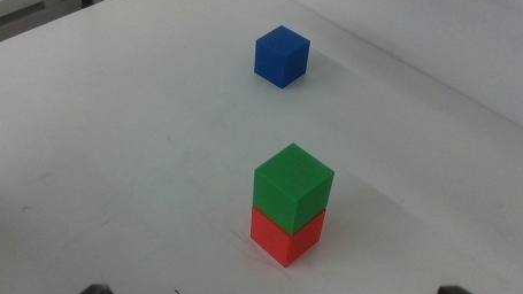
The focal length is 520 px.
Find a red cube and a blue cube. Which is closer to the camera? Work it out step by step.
Red cube: pixel (285, 236), depth ≈ 47.2 cm
Blue cube: pixel (282, 56), depth ≈ 65.1 cm
Depths: 47.2 < 65.1
Closer to the camera: red cube
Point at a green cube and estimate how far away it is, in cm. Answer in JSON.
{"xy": [291, 186], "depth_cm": 44.1}
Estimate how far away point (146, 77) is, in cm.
68.7
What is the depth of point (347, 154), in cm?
61.2
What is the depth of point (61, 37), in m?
0.740
